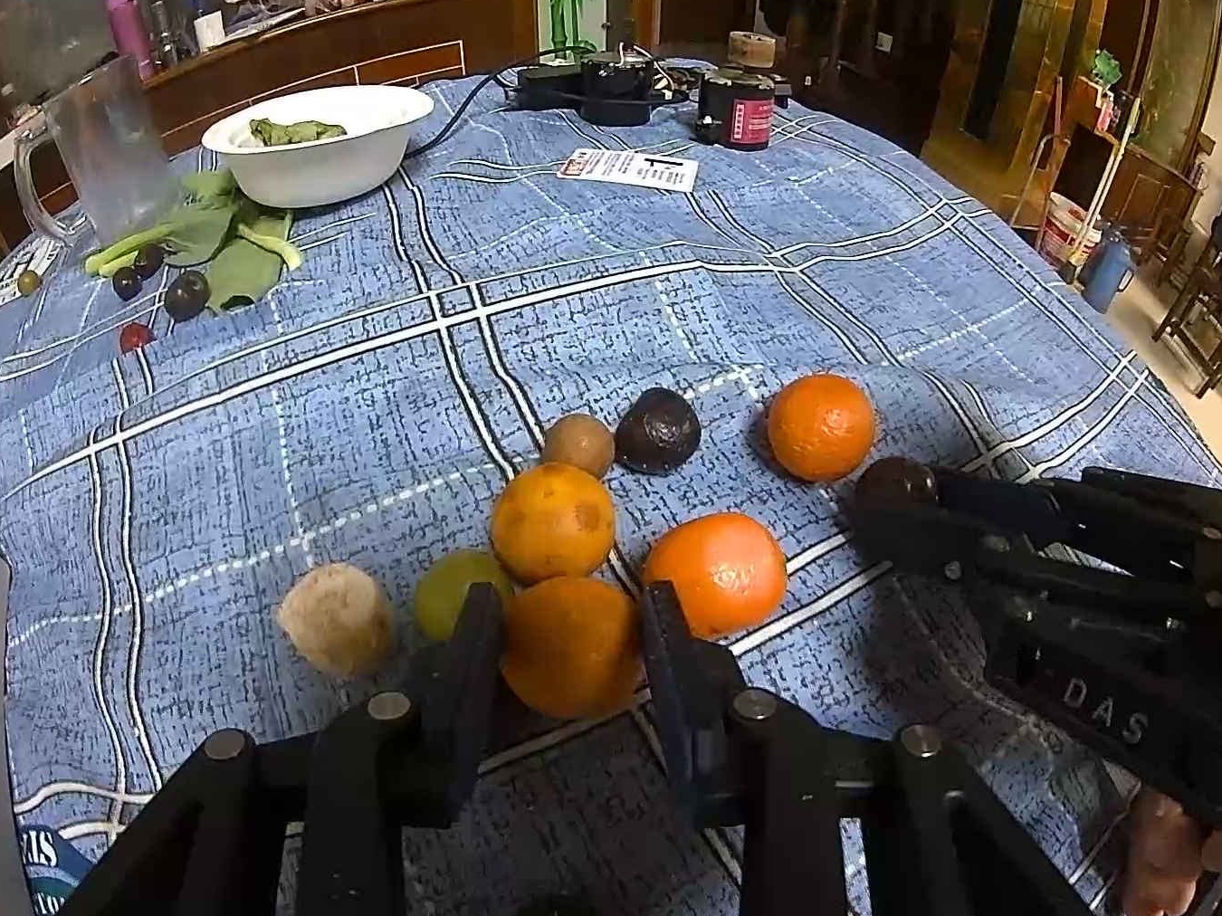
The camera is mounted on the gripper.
**How far should the jaws open to grab the dark fruit at (656, 434)? Give it in millimetres. Answer in a sentence.**
In reality, the dark fruit at (656, 434) is 24 mm wide.

**Work out how far the brown fruit at (581, 442) is from the dark fruit at (656, 434). Give it in millimetres. Answer in a sentence.**
The estimated distance from the dark fruit at (656, 434) to the brown fruit at (581, 442) is 23 mm.

